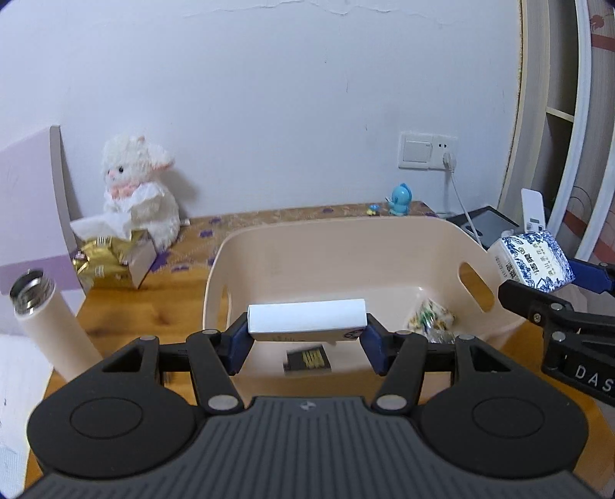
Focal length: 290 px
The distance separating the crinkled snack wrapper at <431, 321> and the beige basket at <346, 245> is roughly 14.4 centimetres.
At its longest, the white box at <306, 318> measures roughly 5.6 centimetres.
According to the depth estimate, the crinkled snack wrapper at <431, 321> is 32.2 centimetres from the camera.
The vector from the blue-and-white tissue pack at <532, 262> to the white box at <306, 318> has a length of 14.4 centimetres.
